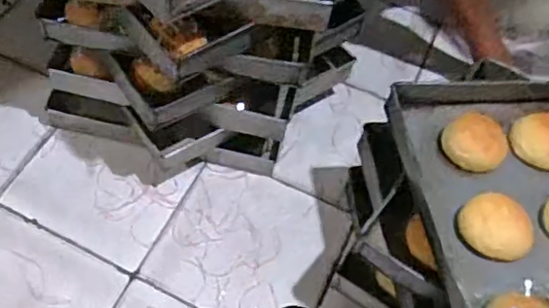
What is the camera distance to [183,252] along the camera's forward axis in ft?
3.48

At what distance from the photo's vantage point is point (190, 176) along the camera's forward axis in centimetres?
114.9

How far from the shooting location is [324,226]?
1.12m

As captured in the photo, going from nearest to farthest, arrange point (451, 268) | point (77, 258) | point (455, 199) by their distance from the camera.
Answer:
point (451, 268) → point (455, 199) → point (77, 258)

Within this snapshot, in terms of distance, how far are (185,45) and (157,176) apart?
13.17 inches

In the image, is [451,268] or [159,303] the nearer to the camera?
[451,268]

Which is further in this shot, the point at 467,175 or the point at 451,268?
the point at 467,175

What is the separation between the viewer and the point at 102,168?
112.7 cm

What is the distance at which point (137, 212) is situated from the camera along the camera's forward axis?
108.8 cm

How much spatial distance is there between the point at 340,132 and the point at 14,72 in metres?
0.70

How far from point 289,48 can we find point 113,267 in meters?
0.48

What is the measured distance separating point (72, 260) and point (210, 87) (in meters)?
0.38

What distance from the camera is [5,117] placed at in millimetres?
1172

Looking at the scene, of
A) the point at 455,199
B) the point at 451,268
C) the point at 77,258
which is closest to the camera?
the point at 451,268

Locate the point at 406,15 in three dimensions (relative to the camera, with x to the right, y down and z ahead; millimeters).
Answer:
(301, -327, 1490)

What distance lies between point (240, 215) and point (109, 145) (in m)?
0.29

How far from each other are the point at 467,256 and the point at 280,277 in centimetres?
32.0

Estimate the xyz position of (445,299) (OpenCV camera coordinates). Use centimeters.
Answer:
(21.2, 18.6, 81.7)

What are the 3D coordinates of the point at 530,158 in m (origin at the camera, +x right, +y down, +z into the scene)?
(0.367, 0.007, 0.953)

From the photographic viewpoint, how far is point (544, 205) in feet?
2.97

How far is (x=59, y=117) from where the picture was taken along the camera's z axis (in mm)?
1164

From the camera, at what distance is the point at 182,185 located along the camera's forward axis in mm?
1134
